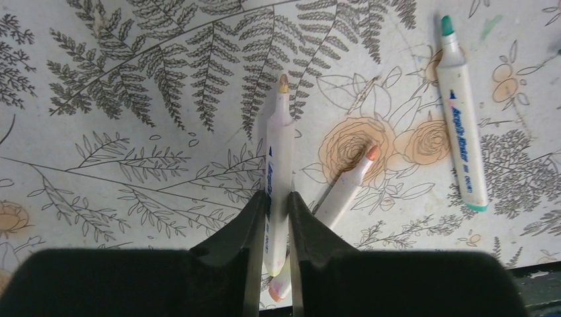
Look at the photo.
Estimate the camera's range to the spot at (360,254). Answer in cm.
3.4cm
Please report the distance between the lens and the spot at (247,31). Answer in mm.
113mm
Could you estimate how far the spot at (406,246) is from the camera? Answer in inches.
7.2in
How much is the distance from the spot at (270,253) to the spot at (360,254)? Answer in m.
0.137m
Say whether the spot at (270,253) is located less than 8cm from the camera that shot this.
Nope
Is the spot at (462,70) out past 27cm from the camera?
Nope
